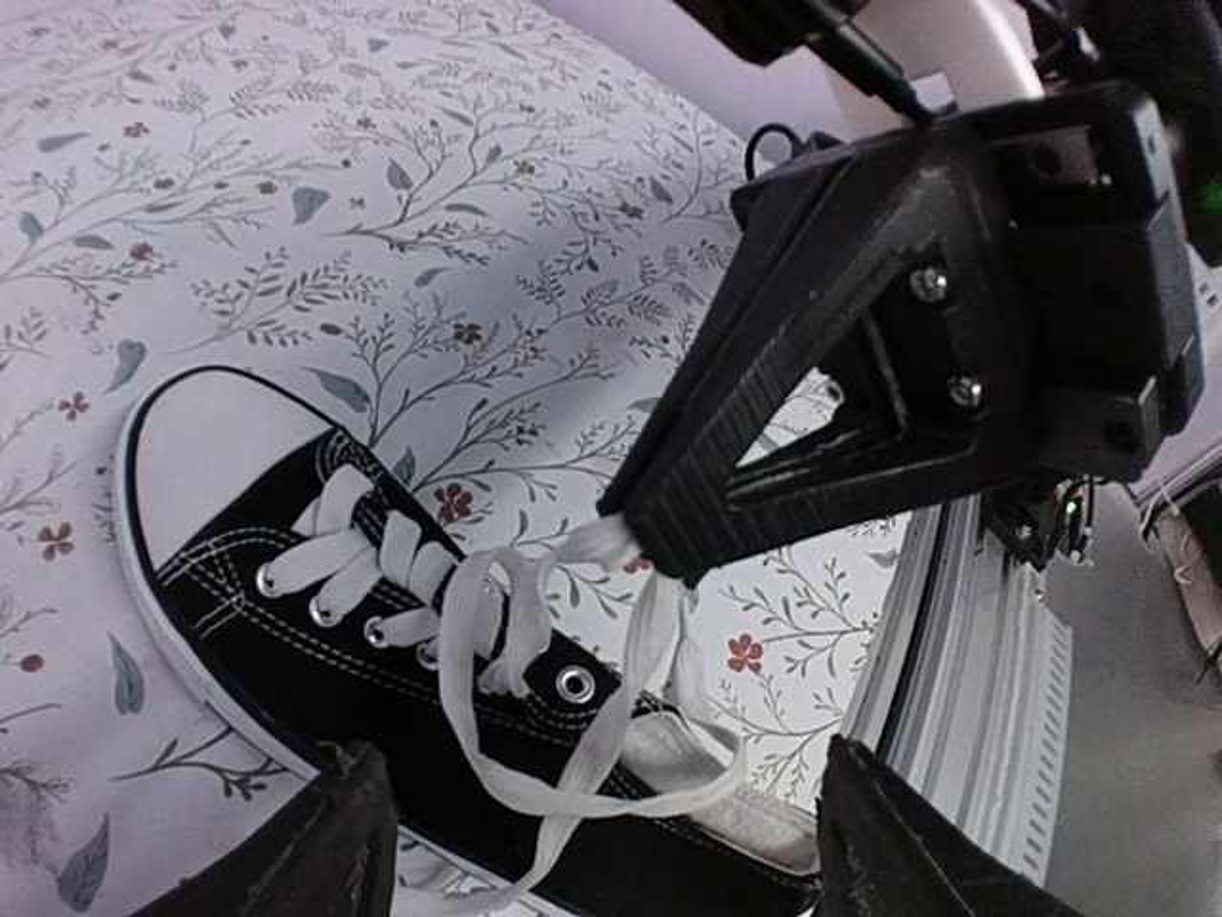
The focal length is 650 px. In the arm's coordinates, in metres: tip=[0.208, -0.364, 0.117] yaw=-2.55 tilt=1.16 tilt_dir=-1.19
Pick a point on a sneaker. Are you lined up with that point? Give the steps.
Sneaker: at (312, 602)
Where the gripper would land, going straight down: (510, 808)
Error right in the image ≈ -0.052 m
Error up in the image ≈ 0.050 m
Image right, in the arm's axes = (cos(yaw), sin(yaw)) = (cos(-2.55), sin(-2.55)) = (-0.830, -0.558)
Image up, in the arm's axes = (-sin(yaw), cos(yaw)) = (0.558, -0.830)
Move = error right × image right + error up × image up = -0.052 × (-0.830, -0.558) + 0.050 × (0.558, -0.830) = (0.071, -0.012) m
New position = tip + move = (0.208, -0.364) + (0.071, -0.012) = (0.279, -0.376) m
Distance to move = √(0.071² + (-0.012)²) = 0.072 m
Lined up (within 0.02 m)? 0.072 ≥ 0.02, so no
